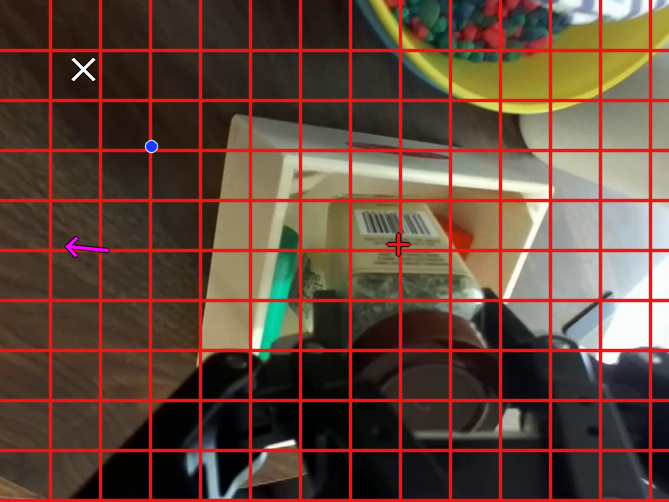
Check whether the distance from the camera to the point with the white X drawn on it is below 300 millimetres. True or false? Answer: true
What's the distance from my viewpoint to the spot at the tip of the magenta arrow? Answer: About 208 millimetres.
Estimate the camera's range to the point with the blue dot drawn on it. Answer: That's 206 millimetres.
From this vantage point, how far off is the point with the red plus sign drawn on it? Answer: About 167 millimetres from the camera.
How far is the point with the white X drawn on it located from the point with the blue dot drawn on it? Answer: The distance is about 37 millimetres.
